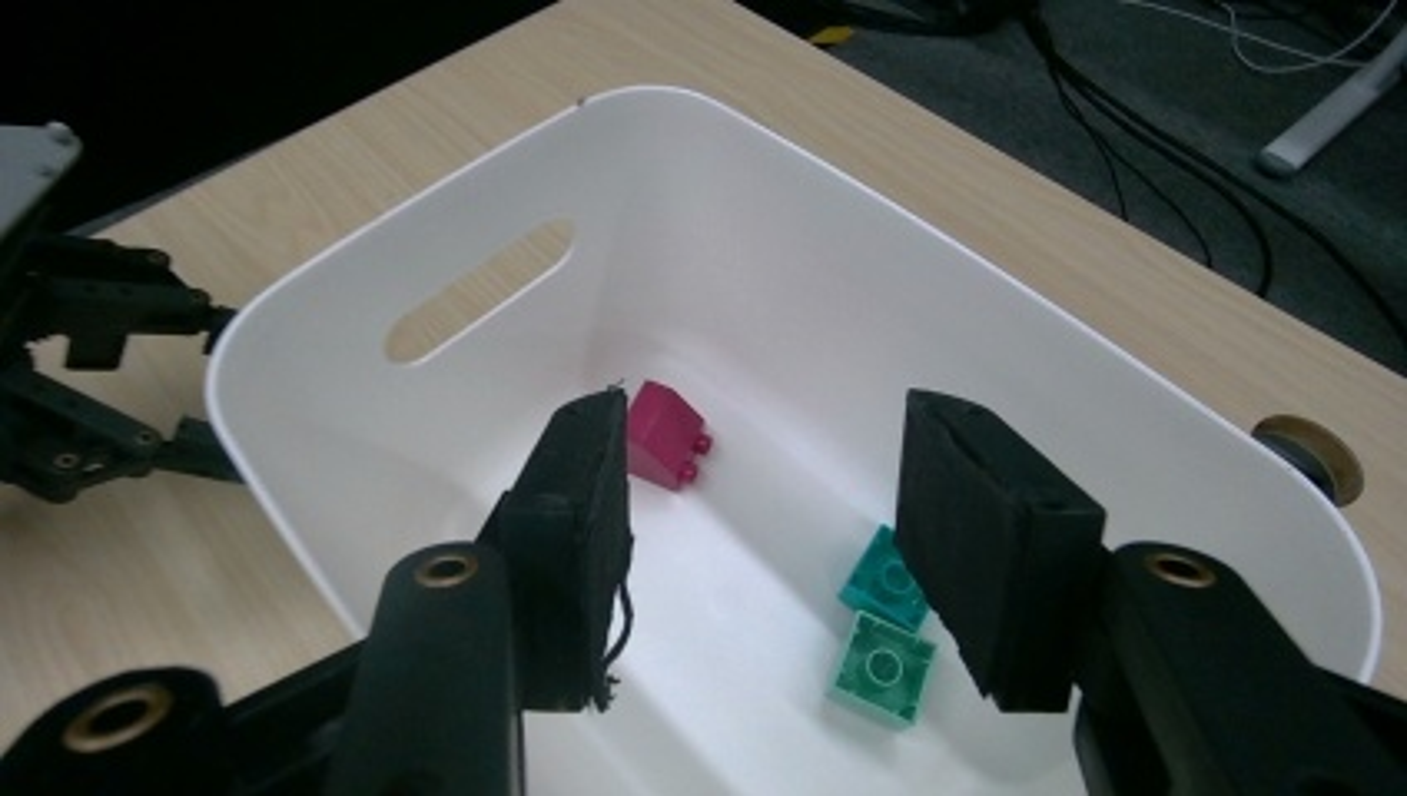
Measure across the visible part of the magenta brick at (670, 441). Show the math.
True size ≈ 4.4 cm
Endpoints: (670, 389), (670, 489)
Size in the image = 489 − 389 = 100 px
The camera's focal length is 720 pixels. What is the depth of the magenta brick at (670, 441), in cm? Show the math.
Depth = focal length × true size ÷ size in the image = 720 × 4.4 ÷ 100 = 31.7 cm
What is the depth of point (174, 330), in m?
0.292
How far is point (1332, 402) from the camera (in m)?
0.363
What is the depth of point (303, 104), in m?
0.590
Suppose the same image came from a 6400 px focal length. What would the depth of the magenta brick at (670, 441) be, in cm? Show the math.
Depth = focal length × true size ÷ size in the image = 6400 × 4.4 ÷ 100 = 281.6 cm
